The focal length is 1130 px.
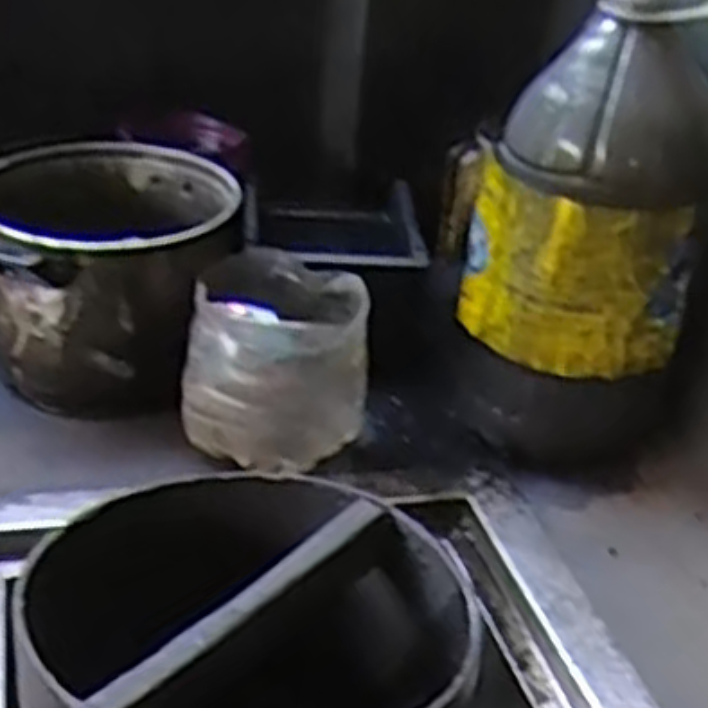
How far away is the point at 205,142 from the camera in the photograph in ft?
4.399

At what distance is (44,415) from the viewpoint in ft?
3.451

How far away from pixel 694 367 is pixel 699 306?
0.057 metres

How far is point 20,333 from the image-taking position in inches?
41.46

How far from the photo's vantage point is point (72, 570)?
2.671 feet

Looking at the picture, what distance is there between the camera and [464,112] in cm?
139.6

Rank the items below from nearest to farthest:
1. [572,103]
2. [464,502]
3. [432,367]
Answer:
[572,103]
[464,502]
[432,367]

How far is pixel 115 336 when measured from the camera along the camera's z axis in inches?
40.44

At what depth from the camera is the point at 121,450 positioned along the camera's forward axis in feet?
3.313

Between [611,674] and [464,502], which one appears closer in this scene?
[611,674]

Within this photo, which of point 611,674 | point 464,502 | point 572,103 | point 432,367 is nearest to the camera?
point 611,674

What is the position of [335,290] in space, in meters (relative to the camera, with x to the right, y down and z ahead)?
(-0.017, -0.058, 1.037)

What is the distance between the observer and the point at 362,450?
41.94 inches

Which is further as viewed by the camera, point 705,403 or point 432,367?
point 432,367

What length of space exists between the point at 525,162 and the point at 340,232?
0.435m

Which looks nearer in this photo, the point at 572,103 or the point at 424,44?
the point at 572,103

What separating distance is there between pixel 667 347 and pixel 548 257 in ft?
0.488

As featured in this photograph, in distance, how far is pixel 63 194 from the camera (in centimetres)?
114.9

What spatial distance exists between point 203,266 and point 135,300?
0.237 feet

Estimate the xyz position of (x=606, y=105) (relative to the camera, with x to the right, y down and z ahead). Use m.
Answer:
(0.196, -0.192, 0.906)

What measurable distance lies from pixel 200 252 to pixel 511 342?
0.951ft

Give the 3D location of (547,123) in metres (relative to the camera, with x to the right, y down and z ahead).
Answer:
(0.153, -0.183, 0.925)

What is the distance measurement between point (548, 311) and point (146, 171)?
0.465 metres
